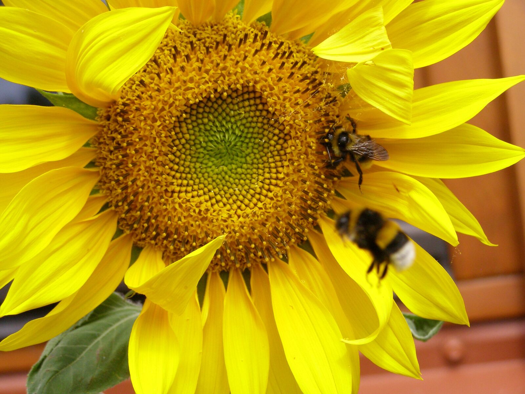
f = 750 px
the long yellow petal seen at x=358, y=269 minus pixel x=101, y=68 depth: 2.8 centimetres
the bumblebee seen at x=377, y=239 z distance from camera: 17.0 centimetres
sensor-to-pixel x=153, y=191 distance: 18.5 centimetres
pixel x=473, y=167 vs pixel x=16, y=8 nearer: Pixel x=16, y=8
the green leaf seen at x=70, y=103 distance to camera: 17.8 centimetres
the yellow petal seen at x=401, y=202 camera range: 18.2 centimetres
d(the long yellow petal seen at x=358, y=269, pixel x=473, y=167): 3.7 centimetres
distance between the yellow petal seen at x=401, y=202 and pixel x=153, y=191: 6.0 centimetres
